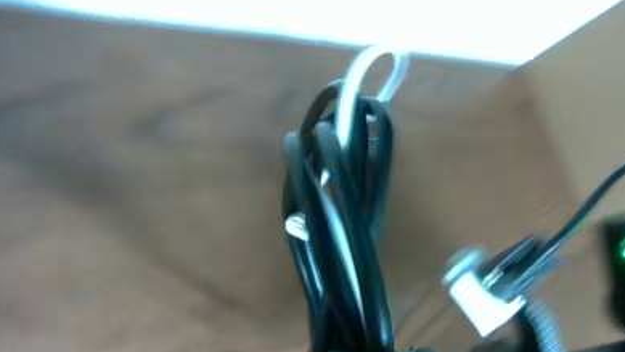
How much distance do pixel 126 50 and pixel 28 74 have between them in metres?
0.079

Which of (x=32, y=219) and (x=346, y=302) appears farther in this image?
(x=32, y=219)

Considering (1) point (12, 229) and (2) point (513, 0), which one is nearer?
(1) point (12, 229)

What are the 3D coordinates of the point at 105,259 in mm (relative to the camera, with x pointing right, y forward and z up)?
(-141, 379, -58)

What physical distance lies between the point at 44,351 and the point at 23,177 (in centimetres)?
11.5

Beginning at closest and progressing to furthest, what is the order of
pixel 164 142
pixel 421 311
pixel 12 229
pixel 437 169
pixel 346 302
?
pixel 346 302 → pixel 12 229 → pixel 164 142 → pixel 421 311 → pixel 437 169

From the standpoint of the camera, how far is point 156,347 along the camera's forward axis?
1.223 ft

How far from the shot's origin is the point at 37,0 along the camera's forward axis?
423 millimetres

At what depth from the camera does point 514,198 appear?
0.722m

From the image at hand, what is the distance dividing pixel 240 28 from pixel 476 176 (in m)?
0.358

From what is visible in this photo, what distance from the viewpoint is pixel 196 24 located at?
0.509 m

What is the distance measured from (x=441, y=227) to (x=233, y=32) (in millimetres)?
311

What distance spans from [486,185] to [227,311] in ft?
1.387

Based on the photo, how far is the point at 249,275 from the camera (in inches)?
17.14

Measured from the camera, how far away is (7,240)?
0.352 m

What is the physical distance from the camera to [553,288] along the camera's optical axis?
69.0 cm

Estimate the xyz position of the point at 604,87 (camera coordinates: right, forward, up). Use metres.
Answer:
(0.468, 0.785, 0.143)

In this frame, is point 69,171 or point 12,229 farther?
point 69,171

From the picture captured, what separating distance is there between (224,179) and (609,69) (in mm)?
653

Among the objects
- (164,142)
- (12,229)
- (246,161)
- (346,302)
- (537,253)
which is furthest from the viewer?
(246,161)

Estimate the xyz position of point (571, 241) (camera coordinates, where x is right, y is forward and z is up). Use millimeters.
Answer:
(407, 772, -104)

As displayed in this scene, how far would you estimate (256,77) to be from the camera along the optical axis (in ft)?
1.726

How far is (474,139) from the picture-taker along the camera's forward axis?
723mm
